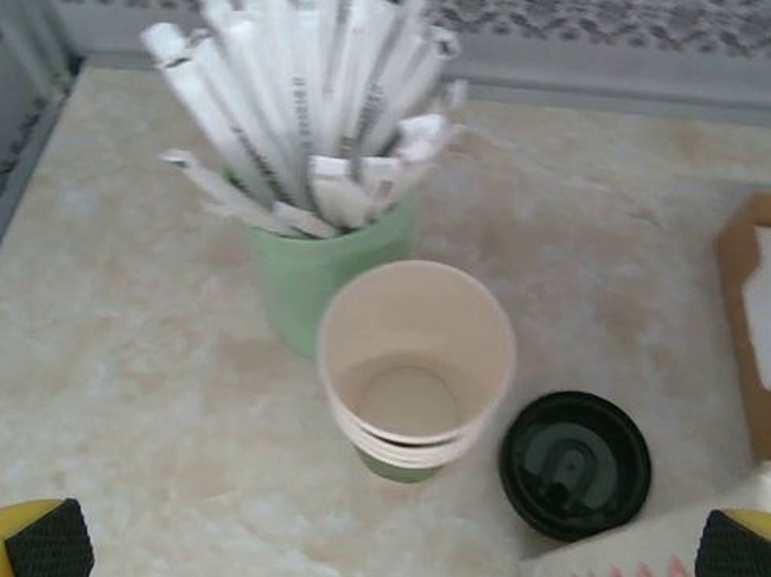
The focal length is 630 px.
Prompt: left/right distance from the fingertips to the pale green cup at (300, 271)
Response: 4.9cm to the left

Prompt: find the forward offset of the pale green cup at (300, 271) from the fingertips along the gripper's pointing direction
Response: 23.6cm

